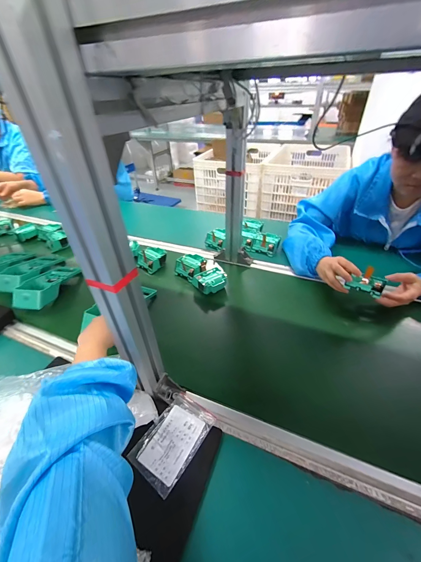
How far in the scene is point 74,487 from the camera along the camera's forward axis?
0.182 metres

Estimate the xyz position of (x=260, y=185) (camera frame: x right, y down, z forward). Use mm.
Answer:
(307, -581, 1475)

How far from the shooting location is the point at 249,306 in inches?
24.42

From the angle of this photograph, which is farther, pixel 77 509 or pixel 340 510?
pixel 340 510

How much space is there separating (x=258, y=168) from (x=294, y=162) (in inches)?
23.03

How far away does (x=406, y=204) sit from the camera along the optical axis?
2.079 feet

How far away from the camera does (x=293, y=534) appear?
0.293 metres

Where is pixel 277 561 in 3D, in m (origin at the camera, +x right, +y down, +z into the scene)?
(0.077, 0.322, 0.277)

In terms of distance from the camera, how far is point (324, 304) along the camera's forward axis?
0.595 metres

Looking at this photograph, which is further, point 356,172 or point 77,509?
point 356,172

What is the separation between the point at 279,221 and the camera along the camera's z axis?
58.52 inches

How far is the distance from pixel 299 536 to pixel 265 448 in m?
0.095

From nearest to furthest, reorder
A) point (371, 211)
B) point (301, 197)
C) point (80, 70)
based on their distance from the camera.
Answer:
point (80, 70)
point (371, 211)
point (301, 197)

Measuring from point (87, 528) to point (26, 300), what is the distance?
1.860 ft

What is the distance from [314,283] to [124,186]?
46.26 inches

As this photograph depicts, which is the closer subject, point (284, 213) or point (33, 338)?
point (33, 338)

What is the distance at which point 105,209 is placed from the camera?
8.92 inches

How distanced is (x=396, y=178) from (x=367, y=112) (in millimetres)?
1163

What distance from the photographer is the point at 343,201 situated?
0.722m

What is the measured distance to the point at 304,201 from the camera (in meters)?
0.797

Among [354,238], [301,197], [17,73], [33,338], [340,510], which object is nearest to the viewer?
[17,73]

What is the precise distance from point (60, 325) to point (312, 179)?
133.5 cm

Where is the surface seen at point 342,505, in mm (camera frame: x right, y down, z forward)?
(168, 287, 309)
